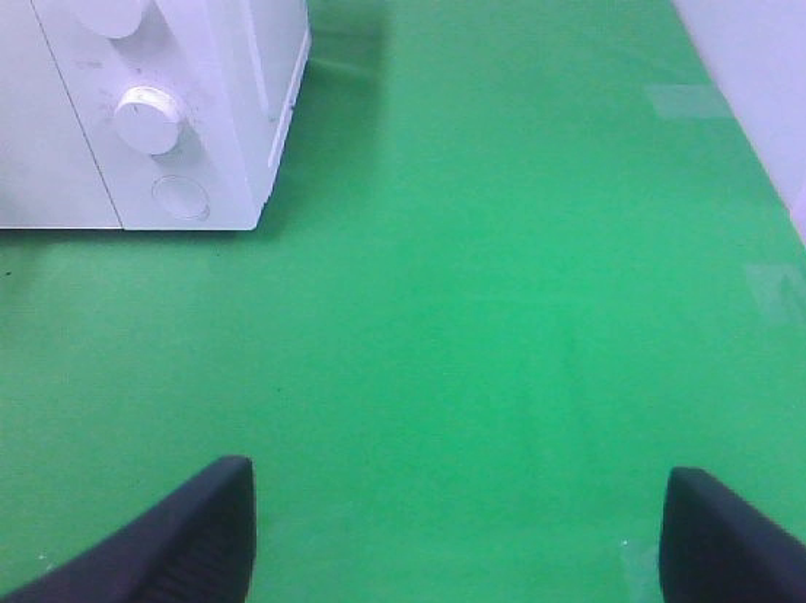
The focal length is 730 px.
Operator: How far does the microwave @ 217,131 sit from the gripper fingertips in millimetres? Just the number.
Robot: 394
